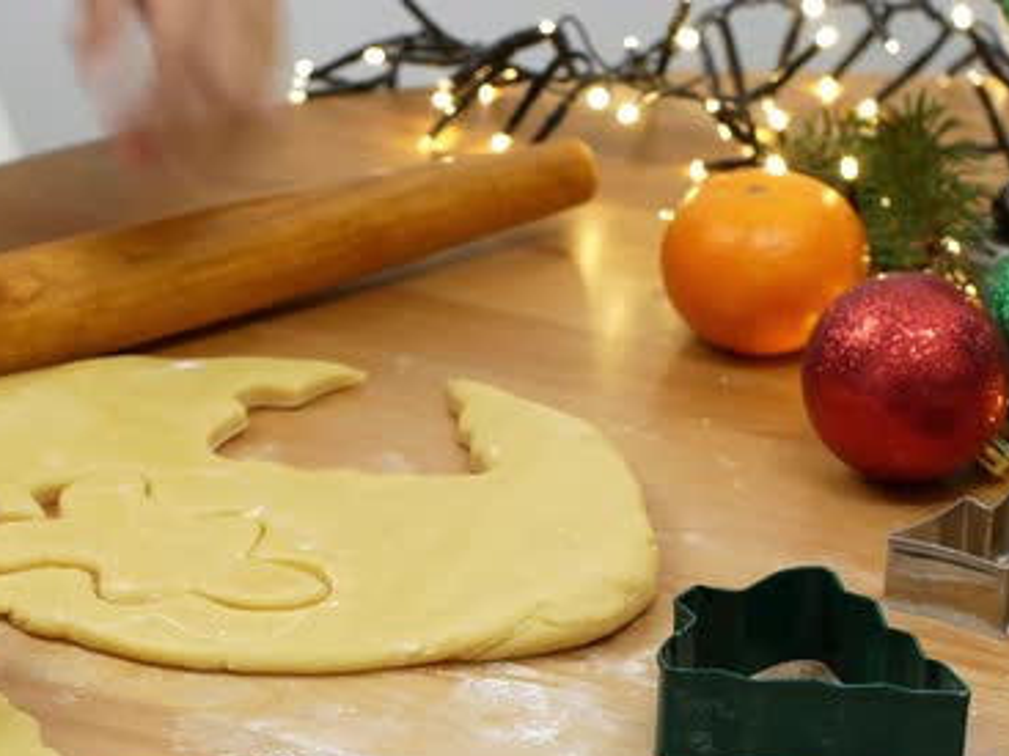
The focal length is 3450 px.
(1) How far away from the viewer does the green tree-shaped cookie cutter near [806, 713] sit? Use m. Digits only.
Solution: 0.889
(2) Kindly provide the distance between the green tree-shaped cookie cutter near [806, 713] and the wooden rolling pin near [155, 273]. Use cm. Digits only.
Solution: 31.6
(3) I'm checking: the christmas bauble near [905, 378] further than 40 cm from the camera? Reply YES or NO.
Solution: YES
